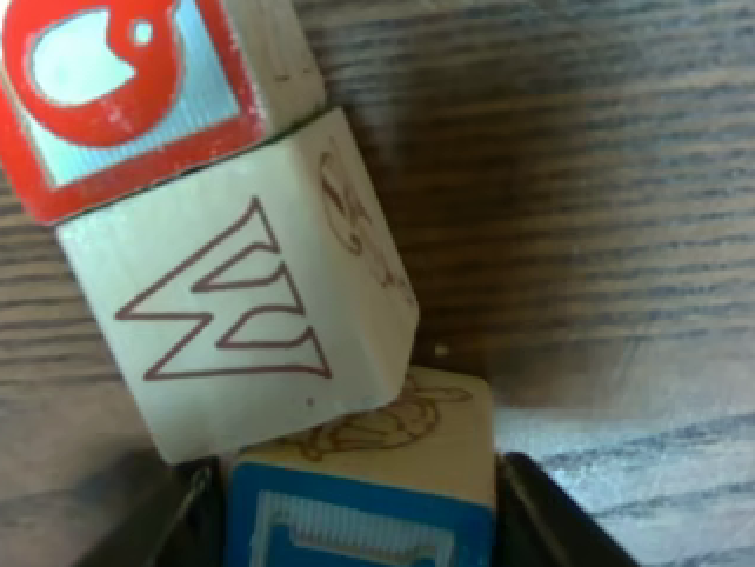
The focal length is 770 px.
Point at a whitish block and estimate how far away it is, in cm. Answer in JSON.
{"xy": [236, 267], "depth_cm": 8.0}
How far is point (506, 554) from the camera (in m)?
0.082
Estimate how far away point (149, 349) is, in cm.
8.4
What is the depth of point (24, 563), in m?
0.132
